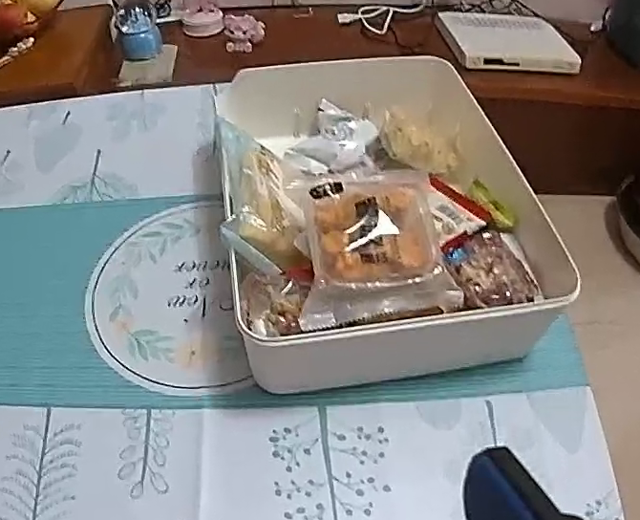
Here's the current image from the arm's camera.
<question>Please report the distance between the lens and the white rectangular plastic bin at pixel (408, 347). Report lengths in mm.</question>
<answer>approx. 382 millimetres</answer>
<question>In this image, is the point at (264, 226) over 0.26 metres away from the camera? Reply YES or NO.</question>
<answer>YES</answer>
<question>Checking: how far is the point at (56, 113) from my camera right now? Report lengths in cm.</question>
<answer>approx. 65.0 centimetres</answer>
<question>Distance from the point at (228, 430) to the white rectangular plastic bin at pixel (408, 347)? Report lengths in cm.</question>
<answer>approx. 13.9 centimetres</answer>
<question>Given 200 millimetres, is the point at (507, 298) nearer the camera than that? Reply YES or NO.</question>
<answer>NO</answer>
